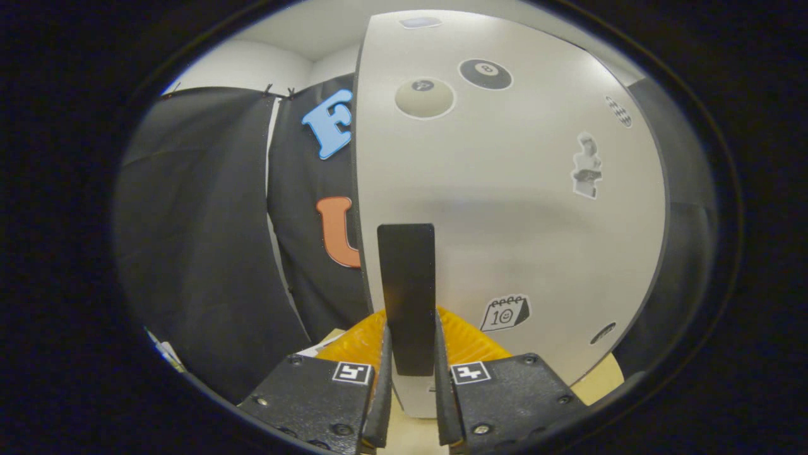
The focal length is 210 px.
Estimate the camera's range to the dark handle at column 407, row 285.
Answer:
113 millimeters.
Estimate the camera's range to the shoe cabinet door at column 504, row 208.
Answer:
134 millimeters.
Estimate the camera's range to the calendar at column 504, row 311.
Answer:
150 millimeters.
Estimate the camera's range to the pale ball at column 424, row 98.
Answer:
125 millimeters.
